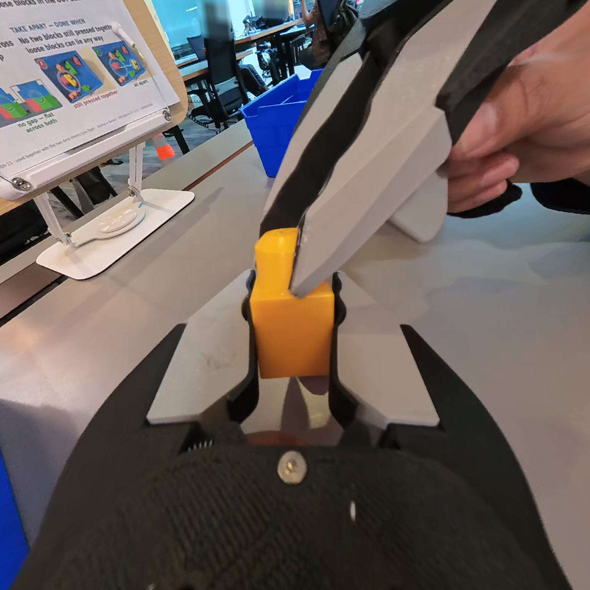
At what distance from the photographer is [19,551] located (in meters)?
0.139

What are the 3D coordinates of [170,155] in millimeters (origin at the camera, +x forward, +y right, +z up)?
(1638, -827, 924)

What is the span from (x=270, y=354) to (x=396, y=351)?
0.047 meters

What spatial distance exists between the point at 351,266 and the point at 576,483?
0.636 feet

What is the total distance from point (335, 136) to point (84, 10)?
1.226 feet

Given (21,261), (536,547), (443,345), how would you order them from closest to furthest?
1. (536,547)
2. (443,345)
3. (21,261)

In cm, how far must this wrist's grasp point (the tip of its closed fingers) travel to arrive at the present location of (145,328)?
18.4

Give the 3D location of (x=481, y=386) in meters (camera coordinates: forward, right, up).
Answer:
(0.158, 0.119, -0.058)

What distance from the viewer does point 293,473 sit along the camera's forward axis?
54mm

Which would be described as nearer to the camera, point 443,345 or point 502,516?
point 502,516

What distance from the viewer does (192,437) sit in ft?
0.198

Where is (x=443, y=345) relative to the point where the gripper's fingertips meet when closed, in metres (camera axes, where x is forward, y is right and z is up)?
(0.027, 0.108, -0.051)

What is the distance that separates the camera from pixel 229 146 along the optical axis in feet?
1.948

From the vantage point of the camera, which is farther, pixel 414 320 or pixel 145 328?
pixel 145 328

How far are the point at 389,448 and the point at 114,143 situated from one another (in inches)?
15.05

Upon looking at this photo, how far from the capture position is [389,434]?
62mm

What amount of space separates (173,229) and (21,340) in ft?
0.703

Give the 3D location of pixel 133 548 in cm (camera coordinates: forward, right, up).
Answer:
(4.0, -2.6, -4.1)

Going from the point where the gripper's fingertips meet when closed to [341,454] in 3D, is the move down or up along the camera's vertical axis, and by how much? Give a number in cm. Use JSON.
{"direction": "down", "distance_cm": 4.8}

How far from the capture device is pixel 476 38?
0.061 meters

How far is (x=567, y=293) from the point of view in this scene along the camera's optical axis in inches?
7.39

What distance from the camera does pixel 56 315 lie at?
0.946ft

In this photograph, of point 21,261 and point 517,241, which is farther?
point 21,261

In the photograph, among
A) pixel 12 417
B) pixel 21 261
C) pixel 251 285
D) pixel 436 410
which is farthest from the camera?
pixel 21 261

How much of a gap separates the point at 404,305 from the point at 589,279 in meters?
0.138

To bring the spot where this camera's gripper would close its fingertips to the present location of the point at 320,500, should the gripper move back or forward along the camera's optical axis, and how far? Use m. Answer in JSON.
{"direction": "back", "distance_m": 0.107}

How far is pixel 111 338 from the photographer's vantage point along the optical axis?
0.248 meters
